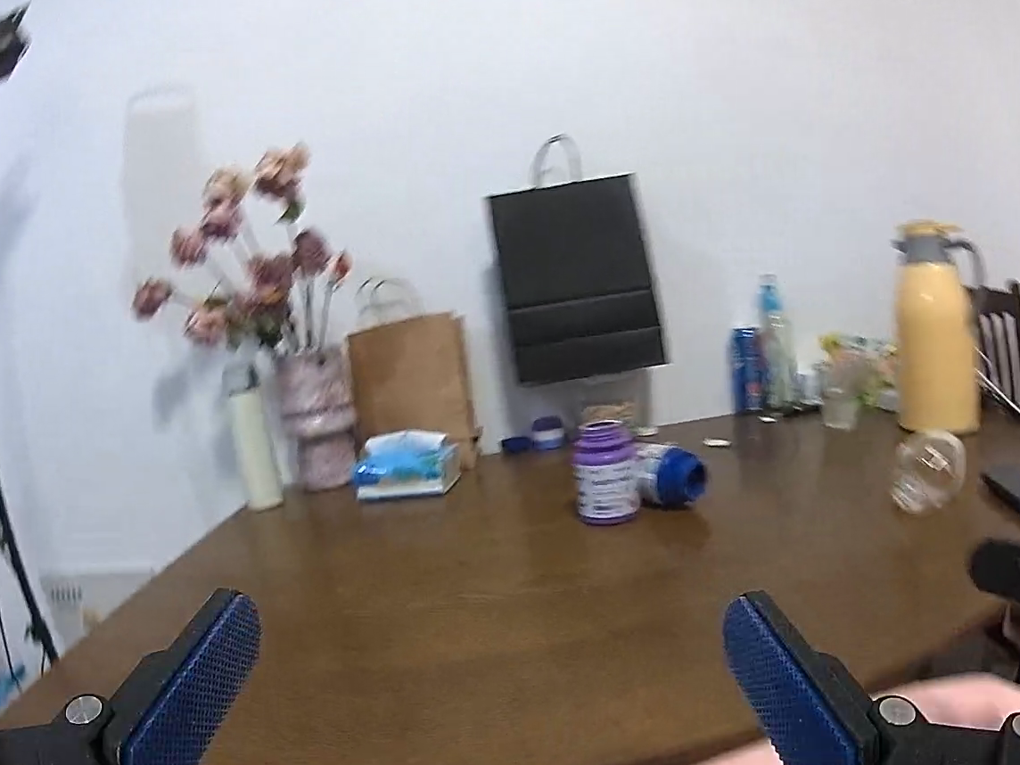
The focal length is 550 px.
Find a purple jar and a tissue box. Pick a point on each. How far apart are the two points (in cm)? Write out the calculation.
Purple jar: at (604, 459), depth ≈ 53.5 cm
Tissue box: at (411, 464), depth ≈ 75.2 cm
Gap in the image plane ≈ 22.2 cm
Depth gap = 75.2 - 53.5 = 21.7 cm
Straight-line distance = sqrt(gap in the image plane^2 + depth gap^2) = sqrt(22.2^2 + 21.7^2) = 31.0 cm
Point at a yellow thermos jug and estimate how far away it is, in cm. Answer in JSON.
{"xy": [936, 315], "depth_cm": 56.7}
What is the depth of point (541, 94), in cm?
89.3
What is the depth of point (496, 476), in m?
0.827
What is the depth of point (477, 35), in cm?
86.8
